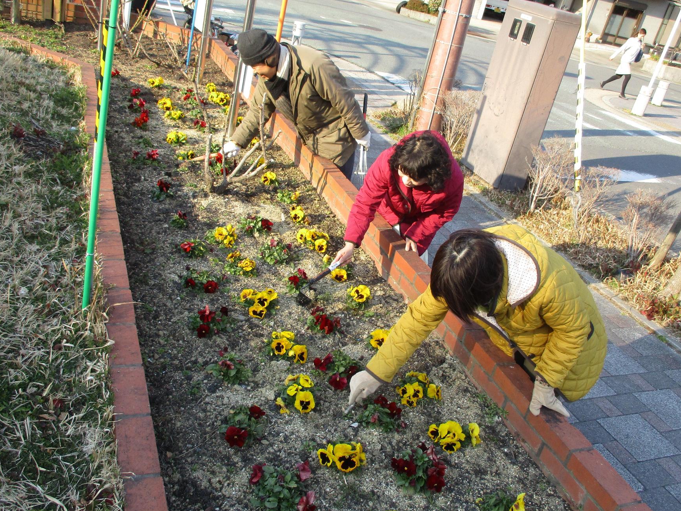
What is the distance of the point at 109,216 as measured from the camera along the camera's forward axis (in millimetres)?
3396

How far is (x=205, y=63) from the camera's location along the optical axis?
7334 millimetres

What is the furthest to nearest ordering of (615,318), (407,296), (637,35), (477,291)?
1. (637,35)
2. (615,318)
3. (407,296)
4. (477,291)

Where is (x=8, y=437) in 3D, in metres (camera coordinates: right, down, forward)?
(-1.23, 0.67, 2.09)

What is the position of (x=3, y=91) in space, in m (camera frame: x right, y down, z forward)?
(-2.82, -1.37, 4.66)

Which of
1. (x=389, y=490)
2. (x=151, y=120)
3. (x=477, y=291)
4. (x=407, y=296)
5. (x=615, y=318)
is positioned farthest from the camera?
(x=151, y=120)

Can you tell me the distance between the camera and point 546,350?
7.96ft

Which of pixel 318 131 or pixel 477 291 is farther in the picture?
pixel 318 131

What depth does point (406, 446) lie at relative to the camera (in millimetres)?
2631

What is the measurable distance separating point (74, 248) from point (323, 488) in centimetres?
189

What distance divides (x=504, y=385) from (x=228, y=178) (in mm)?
2530

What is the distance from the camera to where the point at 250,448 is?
2457 mm

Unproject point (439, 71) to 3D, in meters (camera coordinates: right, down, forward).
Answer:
(1.15, -2.14, 6.44)

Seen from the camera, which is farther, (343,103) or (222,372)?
(343,103)

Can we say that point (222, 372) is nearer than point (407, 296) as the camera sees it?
Yes

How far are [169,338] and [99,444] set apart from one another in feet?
2.64

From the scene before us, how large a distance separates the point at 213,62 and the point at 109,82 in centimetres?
560

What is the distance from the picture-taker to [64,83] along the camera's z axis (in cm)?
544

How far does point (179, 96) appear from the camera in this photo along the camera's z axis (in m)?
6.05

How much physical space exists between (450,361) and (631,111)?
38.9ft

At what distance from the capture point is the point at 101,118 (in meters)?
2.32

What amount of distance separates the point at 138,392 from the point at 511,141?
15.2 ft

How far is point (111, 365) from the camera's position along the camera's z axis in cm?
245
